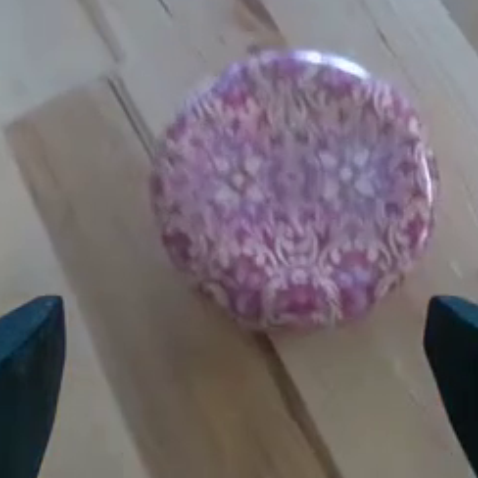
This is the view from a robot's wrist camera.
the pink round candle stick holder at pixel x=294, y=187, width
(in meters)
I'd estimate 0.059 m.
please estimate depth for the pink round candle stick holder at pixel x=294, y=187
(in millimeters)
Around 136 mm.
